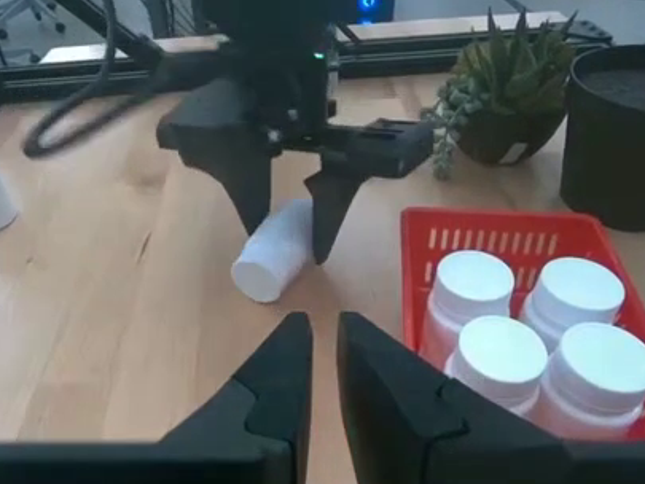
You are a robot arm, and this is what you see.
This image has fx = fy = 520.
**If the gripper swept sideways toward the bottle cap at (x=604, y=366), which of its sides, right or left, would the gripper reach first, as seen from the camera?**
Left

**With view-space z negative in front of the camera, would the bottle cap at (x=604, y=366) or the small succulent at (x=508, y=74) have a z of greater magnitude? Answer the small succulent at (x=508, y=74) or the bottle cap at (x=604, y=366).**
The small succulent

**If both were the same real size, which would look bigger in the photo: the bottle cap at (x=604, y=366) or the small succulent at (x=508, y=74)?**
The bottle cap

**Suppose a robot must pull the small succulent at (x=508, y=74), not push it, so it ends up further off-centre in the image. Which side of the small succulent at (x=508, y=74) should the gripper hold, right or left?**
Right

